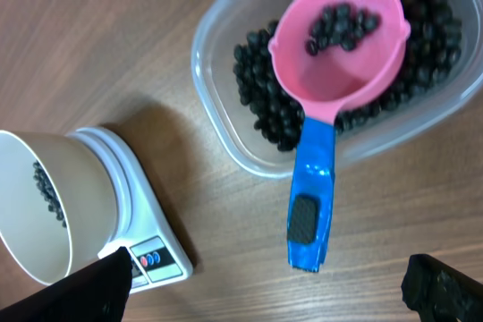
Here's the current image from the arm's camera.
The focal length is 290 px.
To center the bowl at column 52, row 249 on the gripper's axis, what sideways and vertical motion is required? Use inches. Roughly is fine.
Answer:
Left 11 inches, down 7 inches.
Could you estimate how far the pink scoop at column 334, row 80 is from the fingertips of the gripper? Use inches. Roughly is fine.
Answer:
5 inches.
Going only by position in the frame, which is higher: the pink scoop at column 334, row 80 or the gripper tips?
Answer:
The pink scoop at column 334, row 80.
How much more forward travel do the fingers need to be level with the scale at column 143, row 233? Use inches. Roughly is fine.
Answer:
8 inches.
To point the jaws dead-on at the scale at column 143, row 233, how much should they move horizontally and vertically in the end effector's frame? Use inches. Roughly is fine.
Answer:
Left 6 inches, down 6 inches.
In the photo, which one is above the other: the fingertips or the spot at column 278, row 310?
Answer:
The fingertips.
